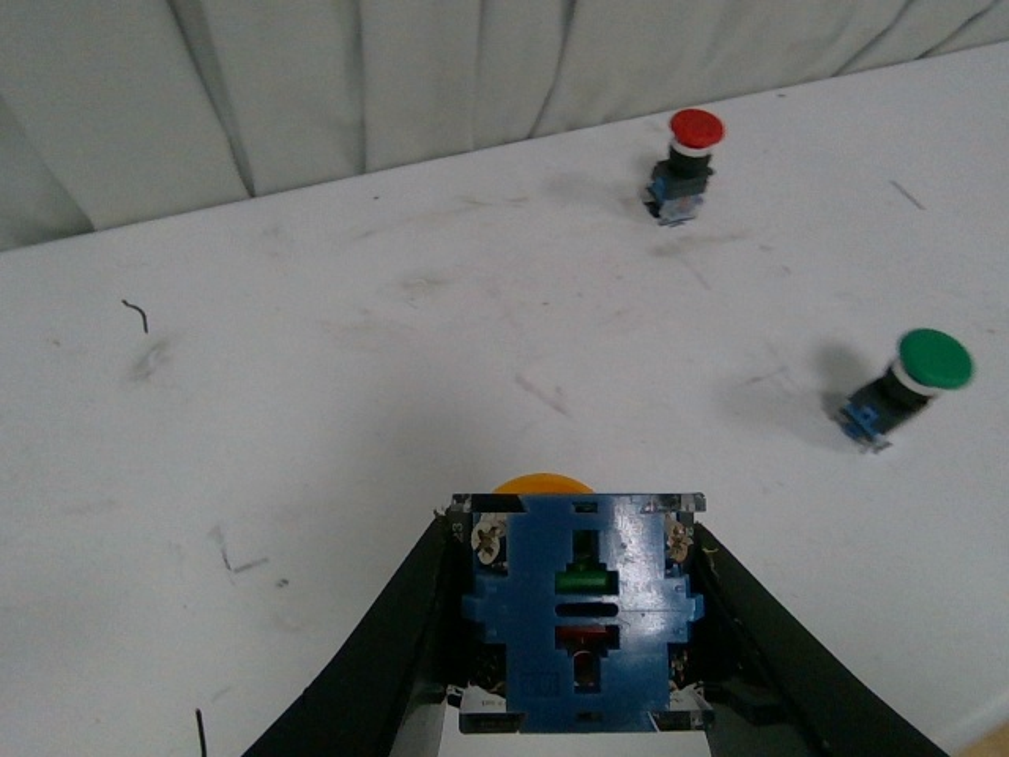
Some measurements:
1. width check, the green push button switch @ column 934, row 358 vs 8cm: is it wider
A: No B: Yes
A: No
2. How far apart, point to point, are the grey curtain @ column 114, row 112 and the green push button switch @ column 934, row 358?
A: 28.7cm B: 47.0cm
B: 47.0cm
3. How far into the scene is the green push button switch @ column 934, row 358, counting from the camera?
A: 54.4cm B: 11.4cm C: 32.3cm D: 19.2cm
C: 32.3cm
